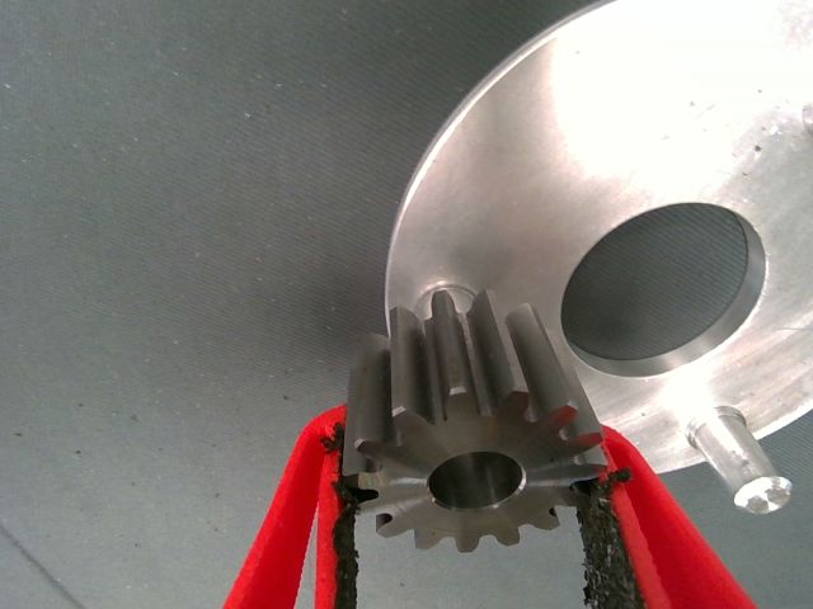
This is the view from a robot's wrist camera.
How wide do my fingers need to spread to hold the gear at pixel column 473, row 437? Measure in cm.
3.7 cm
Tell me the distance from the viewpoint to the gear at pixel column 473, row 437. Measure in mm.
71 mm
